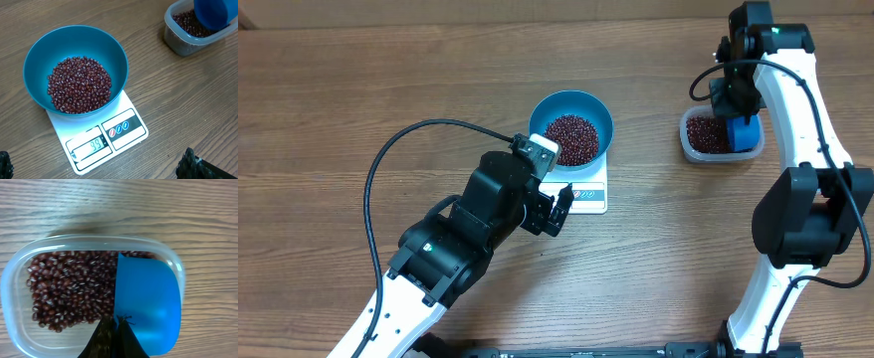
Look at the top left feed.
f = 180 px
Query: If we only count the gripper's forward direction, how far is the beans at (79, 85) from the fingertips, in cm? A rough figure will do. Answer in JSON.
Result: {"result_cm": 23}
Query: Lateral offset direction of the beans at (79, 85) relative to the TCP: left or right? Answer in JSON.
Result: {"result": "left"}
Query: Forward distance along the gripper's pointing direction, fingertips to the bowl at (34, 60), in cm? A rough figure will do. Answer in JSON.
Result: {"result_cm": 23}
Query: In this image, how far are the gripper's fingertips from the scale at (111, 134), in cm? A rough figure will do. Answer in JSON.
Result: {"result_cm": 24}
